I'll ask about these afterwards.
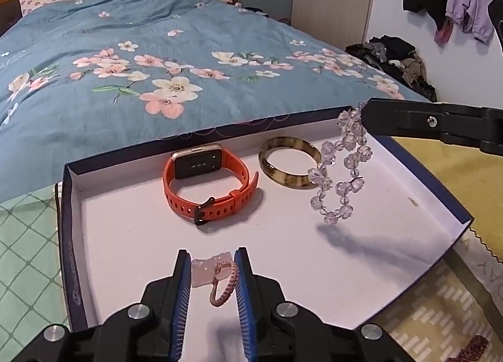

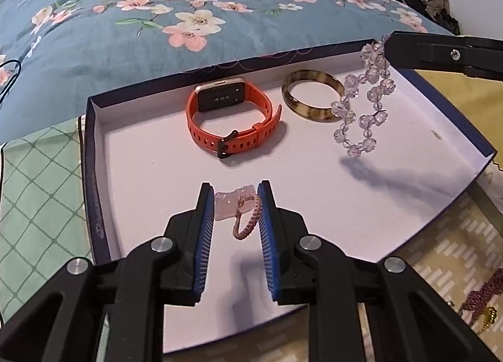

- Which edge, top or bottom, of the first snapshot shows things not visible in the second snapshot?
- top
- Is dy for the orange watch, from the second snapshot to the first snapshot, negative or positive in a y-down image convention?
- positive
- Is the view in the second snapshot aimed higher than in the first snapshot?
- no
